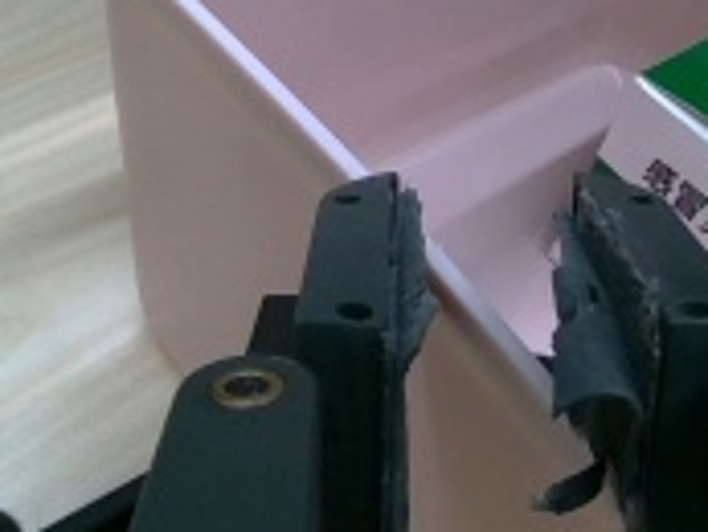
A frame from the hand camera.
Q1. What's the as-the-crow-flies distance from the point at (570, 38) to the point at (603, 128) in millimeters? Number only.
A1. 33

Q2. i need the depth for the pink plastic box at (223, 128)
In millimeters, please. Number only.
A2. 135

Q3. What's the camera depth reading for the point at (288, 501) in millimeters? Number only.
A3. 59

